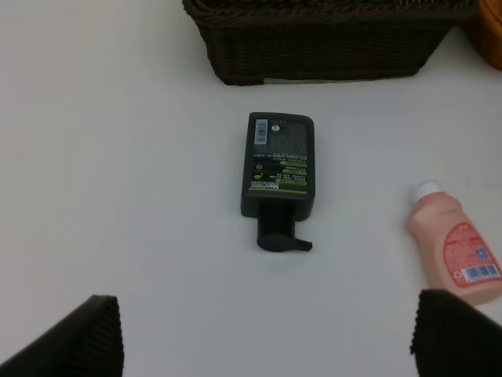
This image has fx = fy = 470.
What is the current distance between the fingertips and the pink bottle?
29.9 centimetres
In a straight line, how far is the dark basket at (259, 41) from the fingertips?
39.0 centimetres
